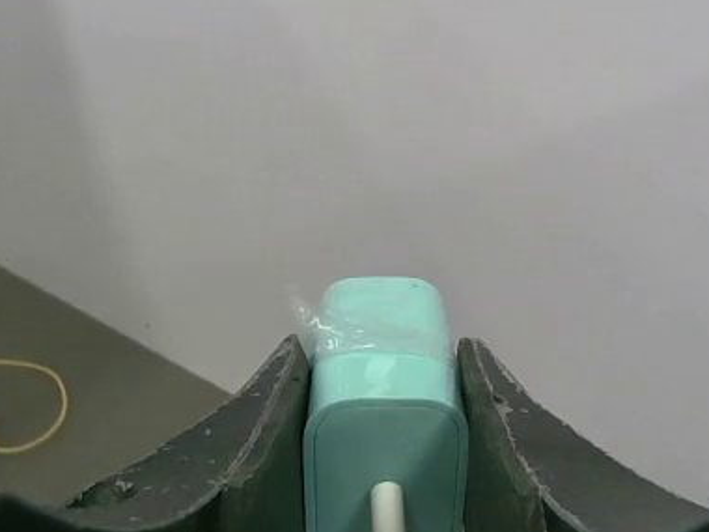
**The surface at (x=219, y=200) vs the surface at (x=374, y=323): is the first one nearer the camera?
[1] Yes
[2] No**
2

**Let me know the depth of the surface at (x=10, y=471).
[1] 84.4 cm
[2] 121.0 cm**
1

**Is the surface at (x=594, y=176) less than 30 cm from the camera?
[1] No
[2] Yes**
1

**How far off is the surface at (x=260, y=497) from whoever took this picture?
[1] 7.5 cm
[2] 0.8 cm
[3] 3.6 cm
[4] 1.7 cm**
1

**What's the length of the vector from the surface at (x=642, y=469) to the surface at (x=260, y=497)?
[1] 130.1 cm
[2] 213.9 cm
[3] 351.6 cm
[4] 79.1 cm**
4

